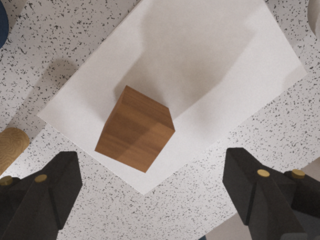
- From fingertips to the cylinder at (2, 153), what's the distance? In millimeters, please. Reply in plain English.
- From the fingertips, the distance to the cylinder at (2, 153) comes to 118 mm.
